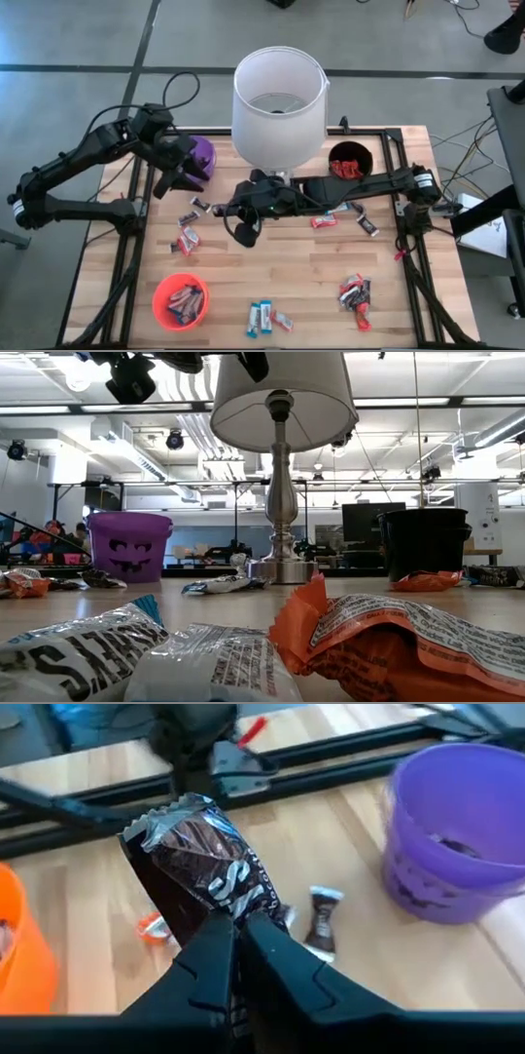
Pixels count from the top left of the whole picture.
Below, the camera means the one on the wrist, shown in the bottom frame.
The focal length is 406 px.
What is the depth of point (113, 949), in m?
0.41
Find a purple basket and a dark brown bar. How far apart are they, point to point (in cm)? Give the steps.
Purple basket: pixel (488, 824), depth ≈ 40.6 cm
Dark brown bar: pixel (206, 874), depth ≈ 10.7 cm
Offset in the image plane ≈ 28.9 cm
Depth offset = 40.6 - 10.7 = 29.9 cm
Distance = sqrt(offset in the image plane^2 + depth offset^2) = sqrt(28.9^2 + 29.9^2) = 41.6 cm
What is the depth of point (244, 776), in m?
0.50
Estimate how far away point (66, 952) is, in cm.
40.9
